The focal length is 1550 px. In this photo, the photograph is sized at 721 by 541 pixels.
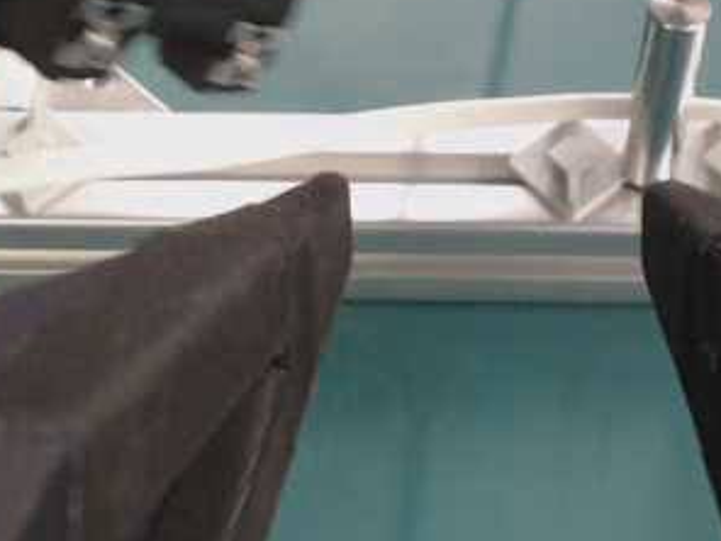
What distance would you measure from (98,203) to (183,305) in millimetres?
236

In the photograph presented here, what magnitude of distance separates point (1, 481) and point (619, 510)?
256mm

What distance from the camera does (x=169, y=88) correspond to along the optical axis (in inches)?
14.84

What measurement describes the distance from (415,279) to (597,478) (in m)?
0.058

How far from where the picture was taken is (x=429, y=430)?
1.071 feet

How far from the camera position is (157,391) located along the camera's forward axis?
90 millimetres

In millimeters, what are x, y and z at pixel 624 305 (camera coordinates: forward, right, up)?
(341, 58, -8)

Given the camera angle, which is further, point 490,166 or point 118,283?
point 490,166

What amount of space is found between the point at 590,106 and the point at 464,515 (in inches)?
3.54

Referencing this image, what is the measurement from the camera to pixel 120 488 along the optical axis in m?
0.085

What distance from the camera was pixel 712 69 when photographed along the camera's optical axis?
37.8 cm

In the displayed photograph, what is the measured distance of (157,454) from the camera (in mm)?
91

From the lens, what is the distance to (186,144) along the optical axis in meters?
0.338

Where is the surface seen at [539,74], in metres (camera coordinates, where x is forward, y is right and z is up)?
(0.378, 0.044, 0.048)

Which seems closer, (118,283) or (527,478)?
(118,283)

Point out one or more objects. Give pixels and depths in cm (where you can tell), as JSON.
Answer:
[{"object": "cable", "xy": [529, 110]}, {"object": "pin", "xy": [666, 74], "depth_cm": 29.6}]

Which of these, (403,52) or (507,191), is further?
(403,52)

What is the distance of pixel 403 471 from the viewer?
32.2 centimetres
